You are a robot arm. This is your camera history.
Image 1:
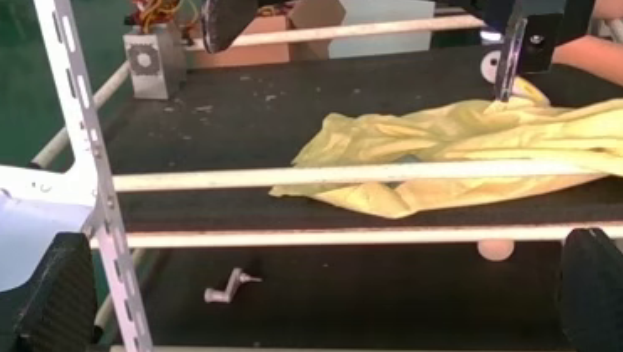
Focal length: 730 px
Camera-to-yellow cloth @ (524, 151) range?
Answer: about 1.26 meters
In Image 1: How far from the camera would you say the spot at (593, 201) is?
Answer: about 1.20 meters
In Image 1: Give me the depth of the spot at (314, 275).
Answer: about 1.59 meters
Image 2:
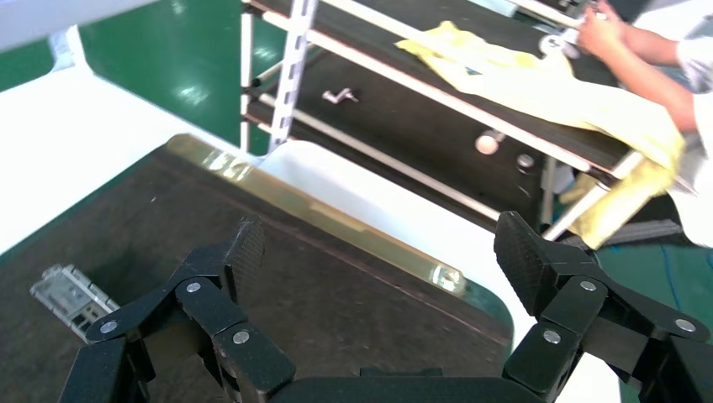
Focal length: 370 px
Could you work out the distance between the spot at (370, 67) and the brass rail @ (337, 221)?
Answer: about 0.62 meters
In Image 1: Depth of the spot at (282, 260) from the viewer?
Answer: about 1.62 meters
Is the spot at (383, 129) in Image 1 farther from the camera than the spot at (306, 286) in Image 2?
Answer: yes
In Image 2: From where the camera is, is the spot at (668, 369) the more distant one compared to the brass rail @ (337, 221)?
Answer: no
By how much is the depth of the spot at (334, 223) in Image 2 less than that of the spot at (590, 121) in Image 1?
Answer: 0.77 meters
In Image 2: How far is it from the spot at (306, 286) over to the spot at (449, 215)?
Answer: about 0.29 meters
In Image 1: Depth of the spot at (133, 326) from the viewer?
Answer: about 0.81 meters
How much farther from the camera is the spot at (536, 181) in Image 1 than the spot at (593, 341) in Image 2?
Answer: 1.09 meters
